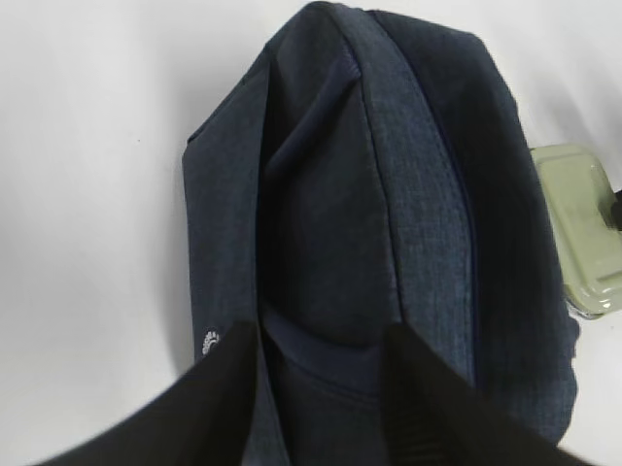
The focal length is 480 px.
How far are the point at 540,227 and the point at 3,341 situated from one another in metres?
0.28

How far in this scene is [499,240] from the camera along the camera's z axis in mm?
177

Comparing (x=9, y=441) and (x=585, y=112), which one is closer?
(x=9, y=441)

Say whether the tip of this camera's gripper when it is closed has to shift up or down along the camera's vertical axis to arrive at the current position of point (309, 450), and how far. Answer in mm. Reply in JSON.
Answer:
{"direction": "down", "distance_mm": 51}

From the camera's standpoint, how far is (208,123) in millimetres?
297

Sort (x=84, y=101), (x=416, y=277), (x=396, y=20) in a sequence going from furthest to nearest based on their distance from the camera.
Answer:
(x=84, y=101), (x=396, y=20), (x=416, y=277)

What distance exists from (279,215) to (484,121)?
0.311 ft

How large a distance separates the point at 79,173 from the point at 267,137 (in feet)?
0.52

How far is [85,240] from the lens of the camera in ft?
0.99

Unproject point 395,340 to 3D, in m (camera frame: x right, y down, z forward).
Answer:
(0.019, 0.027, 0.106)

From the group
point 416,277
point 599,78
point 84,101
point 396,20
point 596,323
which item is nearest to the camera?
point 416,277

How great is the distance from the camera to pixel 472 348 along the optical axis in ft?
0.55

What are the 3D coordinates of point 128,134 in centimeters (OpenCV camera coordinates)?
(-12.7, -5.8, 33.5)

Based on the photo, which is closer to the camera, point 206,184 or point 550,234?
point 550,234

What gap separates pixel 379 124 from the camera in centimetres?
16.2

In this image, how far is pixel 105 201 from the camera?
31.4 centimetres

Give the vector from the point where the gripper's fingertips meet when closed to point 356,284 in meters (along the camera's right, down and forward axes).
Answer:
(0.012, -0.013, 0.039)

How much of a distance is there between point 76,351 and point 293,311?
0.17 m

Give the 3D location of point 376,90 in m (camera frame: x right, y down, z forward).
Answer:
(0.023, -0.044, 0.167)

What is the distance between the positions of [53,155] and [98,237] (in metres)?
0.06

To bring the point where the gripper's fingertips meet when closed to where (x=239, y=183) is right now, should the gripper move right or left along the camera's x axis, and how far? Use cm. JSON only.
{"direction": "left", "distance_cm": 3.8}

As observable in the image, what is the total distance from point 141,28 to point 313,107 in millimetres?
241

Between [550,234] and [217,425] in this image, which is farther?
[550,234]

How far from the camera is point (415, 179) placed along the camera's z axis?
16.2 centimetres

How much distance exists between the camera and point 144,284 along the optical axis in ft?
1.00

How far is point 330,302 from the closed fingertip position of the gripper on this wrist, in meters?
0.05

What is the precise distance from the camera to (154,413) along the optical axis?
75mm
